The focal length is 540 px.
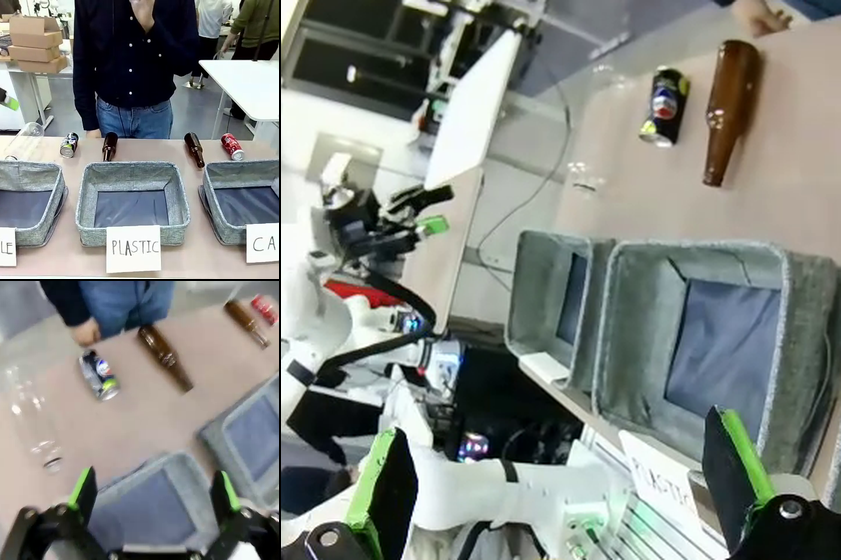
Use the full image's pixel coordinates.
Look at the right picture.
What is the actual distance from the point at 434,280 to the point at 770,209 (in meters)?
1.753

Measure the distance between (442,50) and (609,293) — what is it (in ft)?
15.583

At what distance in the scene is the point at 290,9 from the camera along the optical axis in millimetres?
4134

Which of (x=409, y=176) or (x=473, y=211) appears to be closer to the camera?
(x=473, y=211)

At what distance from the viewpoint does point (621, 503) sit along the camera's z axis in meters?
0.919

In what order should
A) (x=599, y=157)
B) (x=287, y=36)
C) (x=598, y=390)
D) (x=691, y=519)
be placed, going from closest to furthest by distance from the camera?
1. (x=691, y=519)
2. (x=598, y=390)
3. (x=599, y=157)
4. (x=287, y=36)

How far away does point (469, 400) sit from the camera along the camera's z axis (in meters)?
2.096

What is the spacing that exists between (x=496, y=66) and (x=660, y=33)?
106.9cm

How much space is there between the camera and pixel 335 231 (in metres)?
0.726

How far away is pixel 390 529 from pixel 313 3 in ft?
18.210

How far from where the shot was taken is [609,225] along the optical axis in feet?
3.038

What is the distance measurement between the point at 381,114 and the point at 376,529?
5.618 m

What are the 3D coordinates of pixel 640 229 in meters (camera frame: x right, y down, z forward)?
(0.123, -0.079, 0.839)

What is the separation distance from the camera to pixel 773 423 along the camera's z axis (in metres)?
0.413

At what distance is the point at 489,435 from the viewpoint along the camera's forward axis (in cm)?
250.2

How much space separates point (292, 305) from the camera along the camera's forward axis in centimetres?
70.7

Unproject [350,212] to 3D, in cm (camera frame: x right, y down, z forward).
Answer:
(-29.2, -9.6, 71.9)

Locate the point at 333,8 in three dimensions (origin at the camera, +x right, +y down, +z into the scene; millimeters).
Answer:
(-2134, -2634, 4461)

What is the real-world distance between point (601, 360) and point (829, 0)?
0.596 metres

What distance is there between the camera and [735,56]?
0.633m

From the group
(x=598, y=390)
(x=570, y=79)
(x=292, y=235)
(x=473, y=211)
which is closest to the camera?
(x=598, y=390)

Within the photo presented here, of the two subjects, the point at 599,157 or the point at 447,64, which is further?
the point at 447,64

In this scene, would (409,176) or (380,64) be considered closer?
(380,64)
